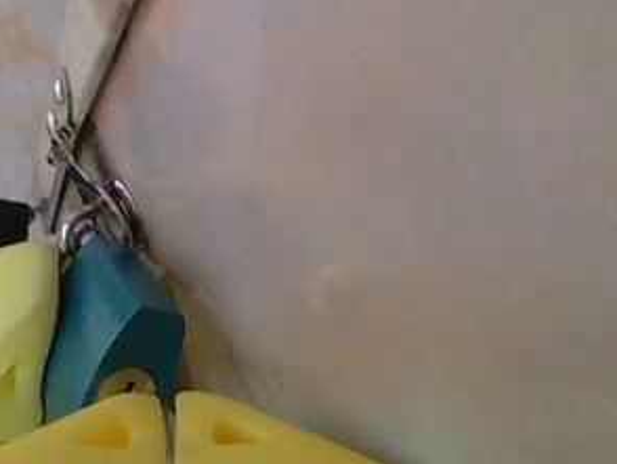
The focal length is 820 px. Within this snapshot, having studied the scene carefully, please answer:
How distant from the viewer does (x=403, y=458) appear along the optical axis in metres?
0.08

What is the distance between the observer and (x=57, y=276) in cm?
11.9

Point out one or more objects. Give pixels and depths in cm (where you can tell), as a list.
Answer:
- padlock (108,322): 10.6 cm
- key (162,389)

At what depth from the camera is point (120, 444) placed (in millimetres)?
82

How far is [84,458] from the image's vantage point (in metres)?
0.07

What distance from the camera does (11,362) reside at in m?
0.11

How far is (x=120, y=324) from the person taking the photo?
0.10 m

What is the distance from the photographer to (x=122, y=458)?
3.00 inches

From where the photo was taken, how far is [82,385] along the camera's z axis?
107 millimetres
